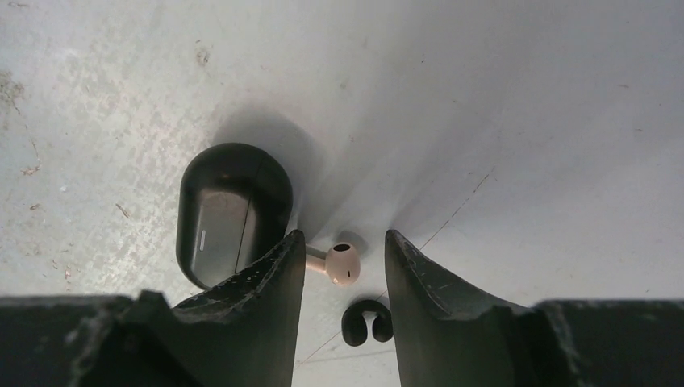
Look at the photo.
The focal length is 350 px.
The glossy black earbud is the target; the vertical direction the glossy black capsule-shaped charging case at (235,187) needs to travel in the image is down.
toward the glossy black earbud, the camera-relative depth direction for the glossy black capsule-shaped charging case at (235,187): farther
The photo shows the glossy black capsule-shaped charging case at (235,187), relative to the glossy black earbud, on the left.
